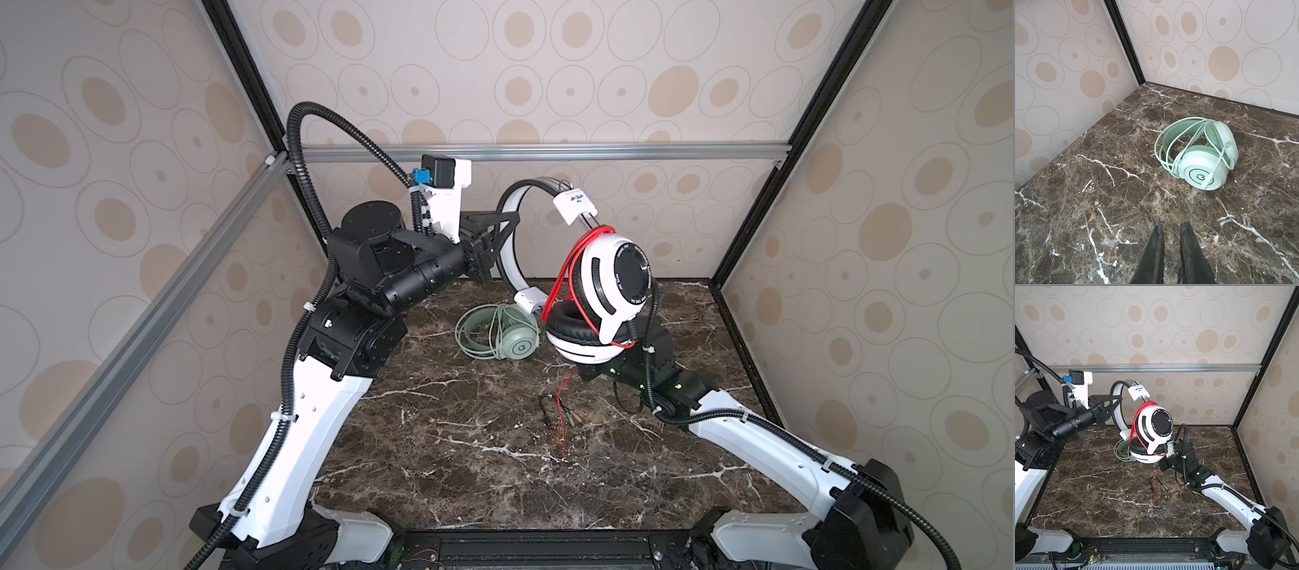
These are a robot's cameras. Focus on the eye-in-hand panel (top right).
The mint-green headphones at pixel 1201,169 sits 0.225 m from the gripper's fingertips.
